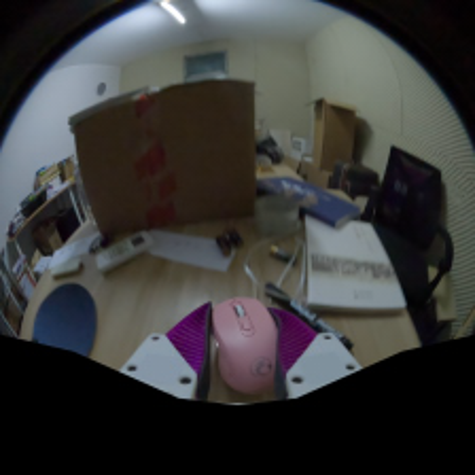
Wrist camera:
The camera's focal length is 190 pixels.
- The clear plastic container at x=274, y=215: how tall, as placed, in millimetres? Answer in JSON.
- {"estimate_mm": 51}
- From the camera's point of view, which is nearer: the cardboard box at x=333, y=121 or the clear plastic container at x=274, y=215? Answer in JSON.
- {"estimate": "clear plastic container"}
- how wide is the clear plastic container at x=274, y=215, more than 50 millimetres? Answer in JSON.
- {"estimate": true}
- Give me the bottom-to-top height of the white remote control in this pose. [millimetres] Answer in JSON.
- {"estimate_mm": 19}
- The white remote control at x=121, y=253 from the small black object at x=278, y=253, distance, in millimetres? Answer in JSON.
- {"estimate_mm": 296}
